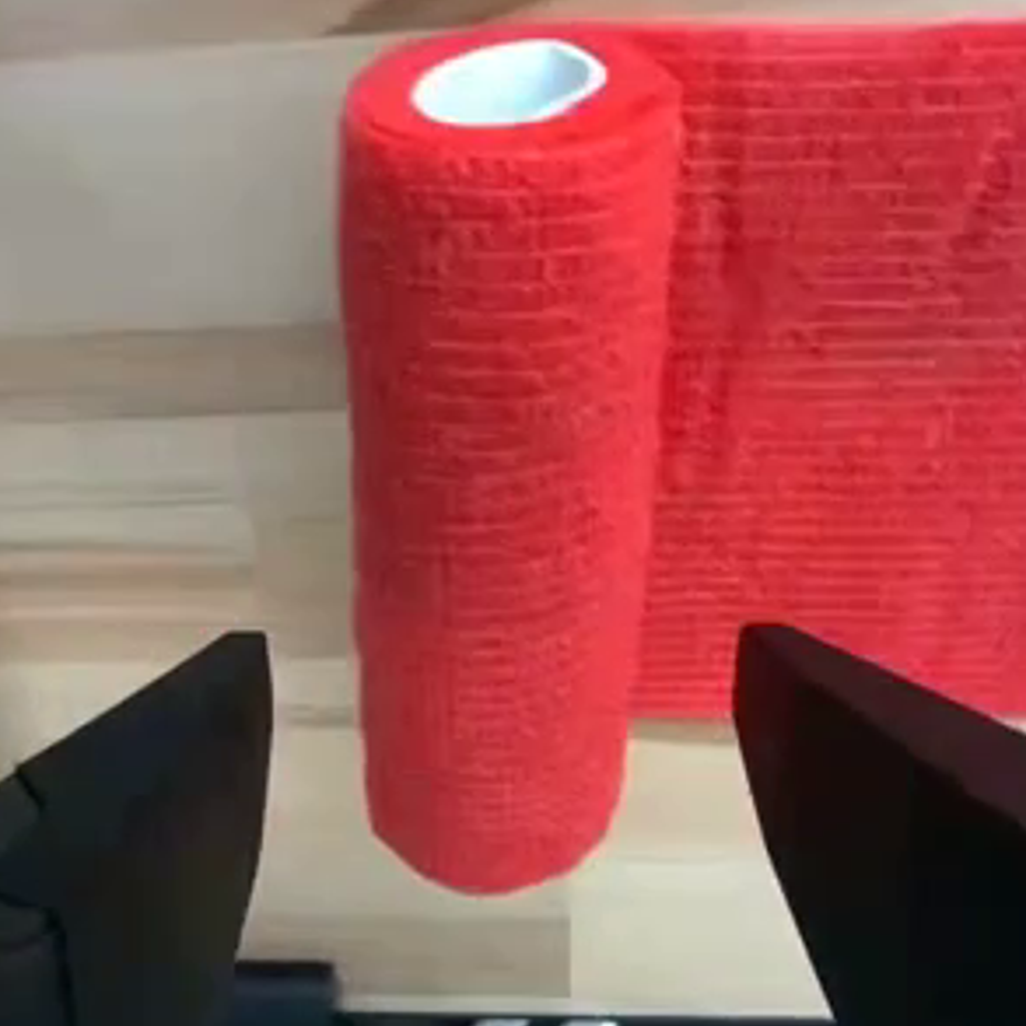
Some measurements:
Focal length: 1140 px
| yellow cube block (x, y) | not in frame |
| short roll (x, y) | 491,439 |
